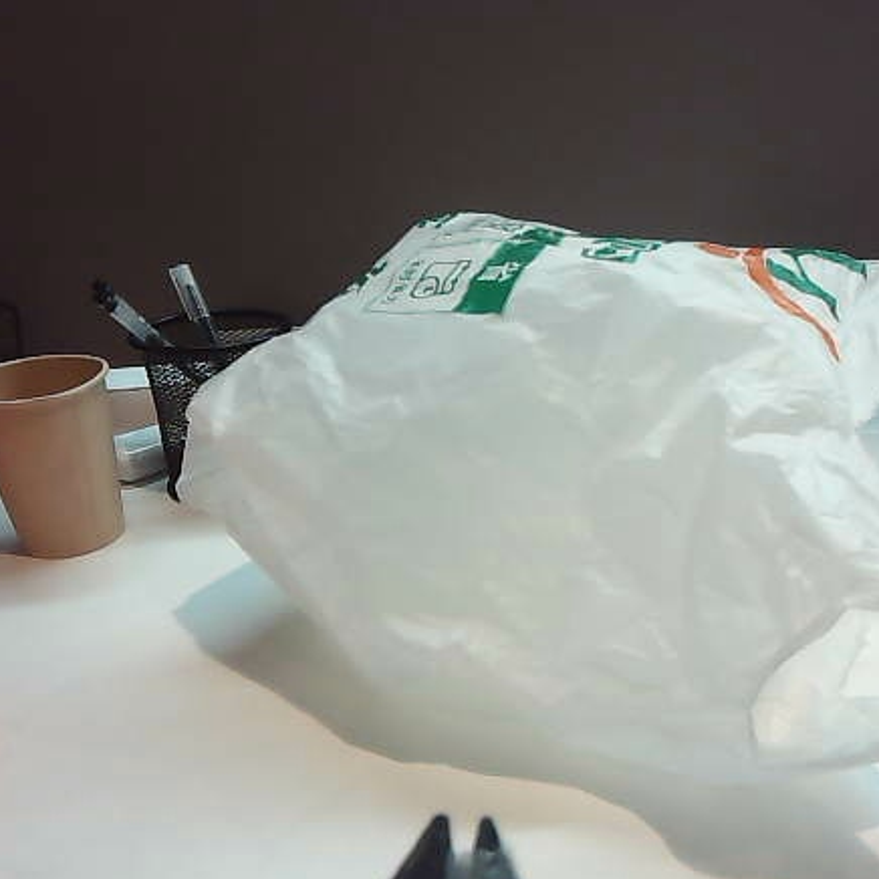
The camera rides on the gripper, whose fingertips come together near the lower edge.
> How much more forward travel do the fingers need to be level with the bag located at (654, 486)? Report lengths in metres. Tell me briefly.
That'd be 0.198m.
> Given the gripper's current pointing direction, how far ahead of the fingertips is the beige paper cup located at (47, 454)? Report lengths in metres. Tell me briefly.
0.350m forward.
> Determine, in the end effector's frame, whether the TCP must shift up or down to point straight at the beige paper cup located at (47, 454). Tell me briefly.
It's down.
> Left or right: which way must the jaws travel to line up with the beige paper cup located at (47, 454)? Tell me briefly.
From what I can see, left.
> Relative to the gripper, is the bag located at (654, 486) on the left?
No.
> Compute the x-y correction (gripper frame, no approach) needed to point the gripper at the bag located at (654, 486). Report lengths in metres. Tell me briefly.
The gripper should go 0.042m right and 0.066m down.
